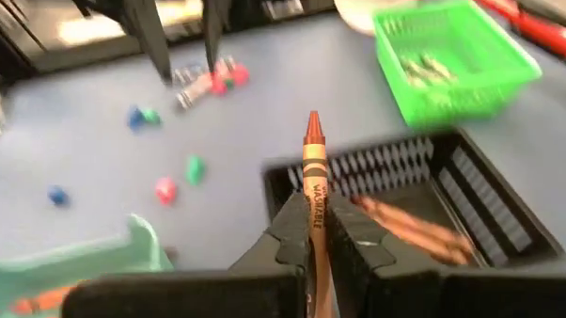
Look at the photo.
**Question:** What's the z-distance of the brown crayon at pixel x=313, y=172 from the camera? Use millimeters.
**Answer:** Looks like 107 mm.

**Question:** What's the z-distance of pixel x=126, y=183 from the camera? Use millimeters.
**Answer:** Looks like 311 mm.

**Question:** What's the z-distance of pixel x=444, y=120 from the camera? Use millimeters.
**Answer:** Looks like 309 mm.

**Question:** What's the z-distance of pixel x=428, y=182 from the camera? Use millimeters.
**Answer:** Looks like 260 mm.

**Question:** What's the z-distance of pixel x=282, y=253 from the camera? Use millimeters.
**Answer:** Looks like 65 mm.

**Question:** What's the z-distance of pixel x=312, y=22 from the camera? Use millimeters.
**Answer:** Looks like 486 mm.

